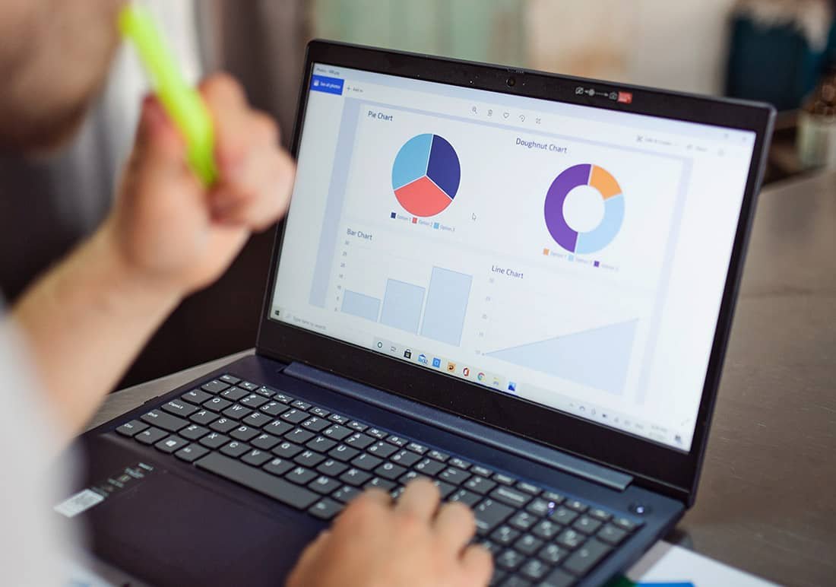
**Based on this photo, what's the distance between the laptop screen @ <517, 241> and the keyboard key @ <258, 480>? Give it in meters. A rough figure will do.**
0.21 m.

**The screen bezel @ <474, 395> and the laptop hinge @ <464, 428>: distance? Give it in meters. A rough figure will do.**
0.02 m.

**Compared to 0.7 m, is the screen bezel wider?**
Nope.

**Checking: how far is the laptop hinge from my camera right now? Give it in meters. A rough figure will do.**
0.83 m.

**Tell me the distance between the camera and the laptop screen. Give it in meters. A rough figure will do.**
0.82 m.

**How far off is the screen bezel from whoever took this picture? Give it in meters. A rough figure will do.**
0.84 m.

